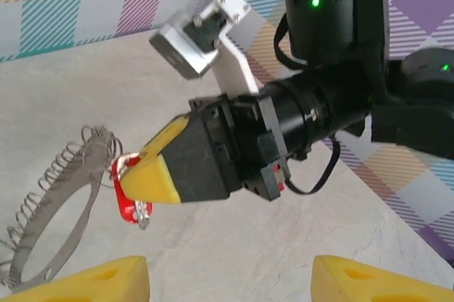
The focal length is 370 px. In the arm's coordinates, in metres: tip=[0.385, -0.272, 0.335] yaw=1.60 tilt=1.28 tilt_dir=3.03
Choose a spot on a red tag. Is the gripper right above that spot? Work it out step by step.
Red tag: pixel (126, 205)
Where the gripper would land: below the image
Error right in the image ≈ -0.013 m
Error up in the image ≈ 0.102 m
Image right, in the arm's axes = (cos(yaw), sin(yaw)) = (cos(1.60), sin(1.60)) = (-0.029, 1.000)
Image up, in the arm's axes = (-sin(yaw), cos(yaw)) = (-1.000, -0.029)
Move = error right × image right + error up × image up = -0.013 × (-0.029, 1.000) + 0.102 × (-1.000, -0.029) = (-0.102, -0.016) m
Goal = tip + move = (0.385, -0.272) + (-0.102, -0.016) = (0.283, -0.288) m
Distance to move = √((-0.102)² + (-0.016)²) = 0.103 m
Lined up (within 0.02 m)? 0.103 ≥ 0.02, so no
